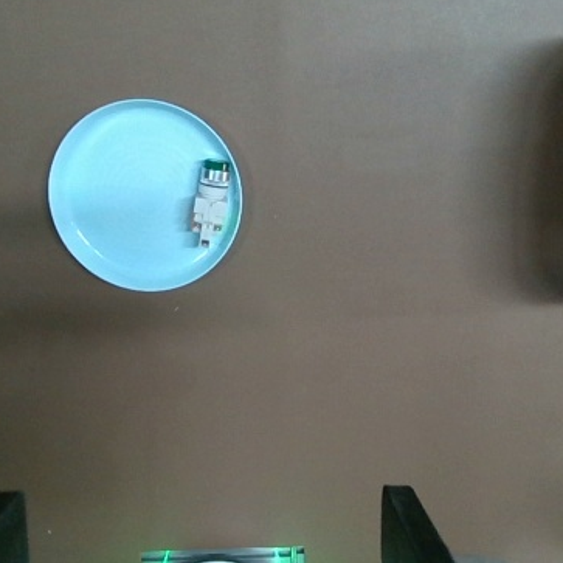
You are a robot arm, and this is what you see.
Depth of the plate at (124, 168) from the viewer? Roughly 57.8 cm.
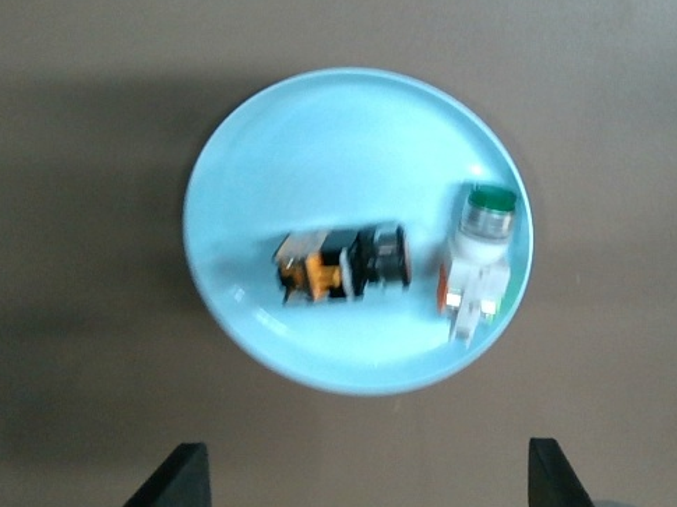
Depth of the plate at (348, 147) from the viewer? Roughly 28.0 cm.
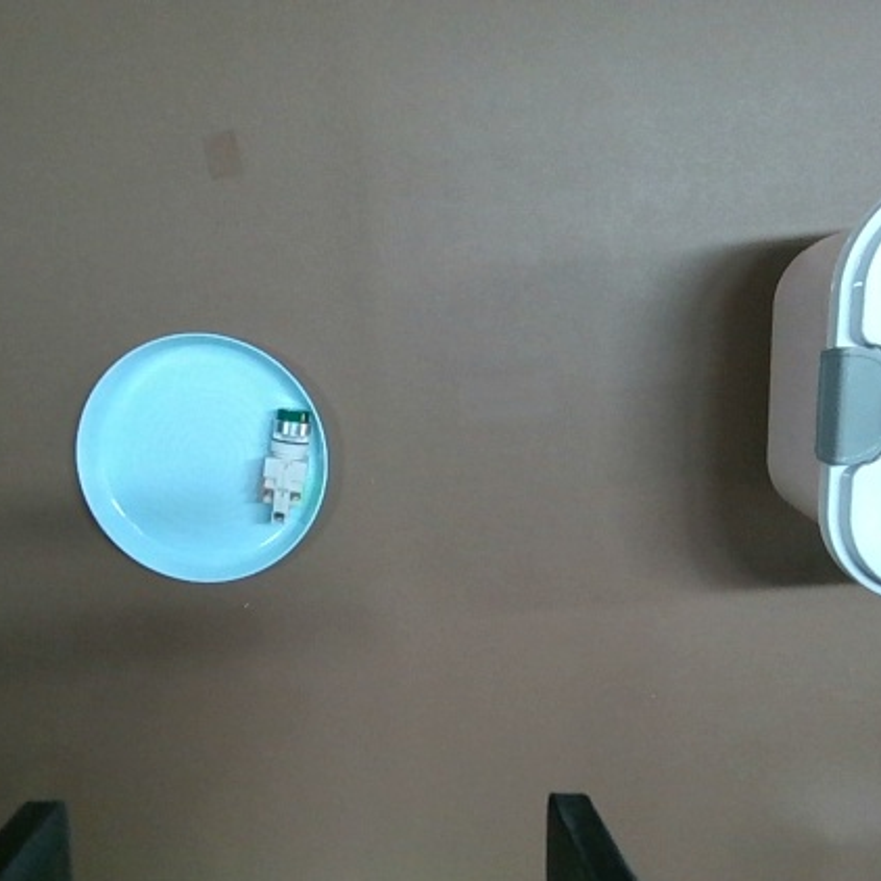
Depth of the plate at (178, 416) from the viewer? Roughly 59.9 cm.
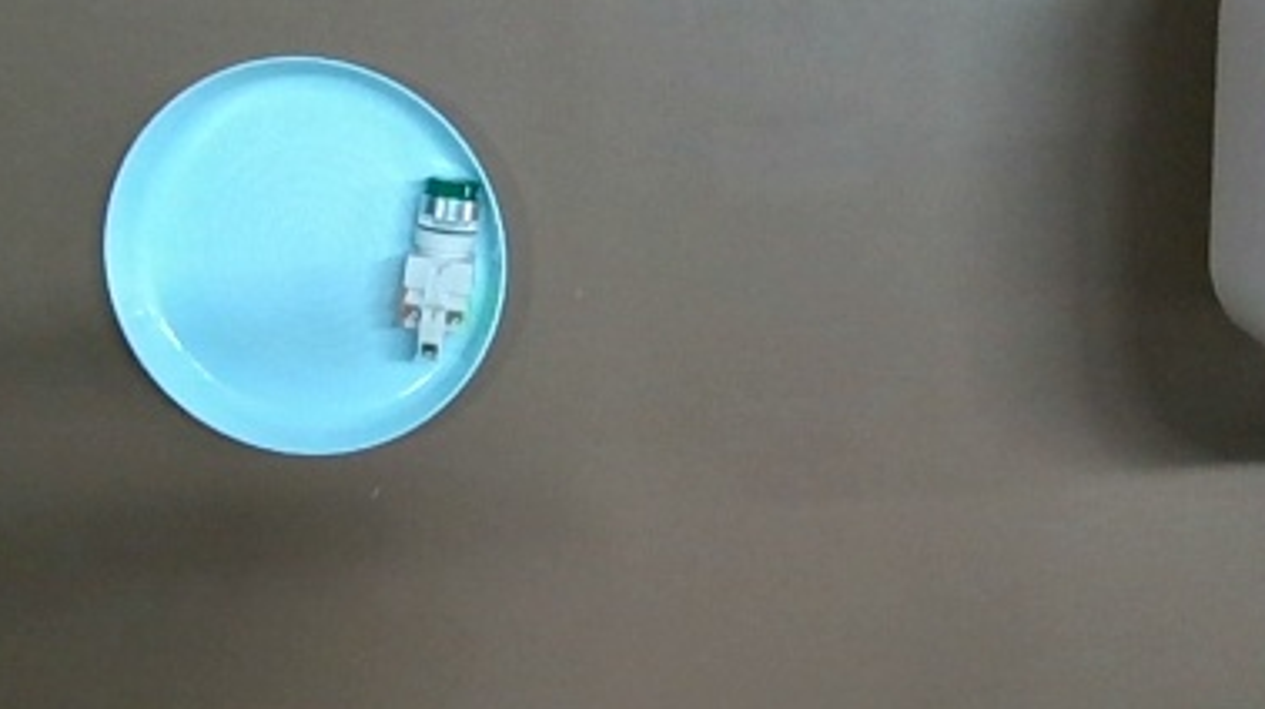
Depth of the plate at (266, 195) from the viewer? Roughly 60.1 cm.
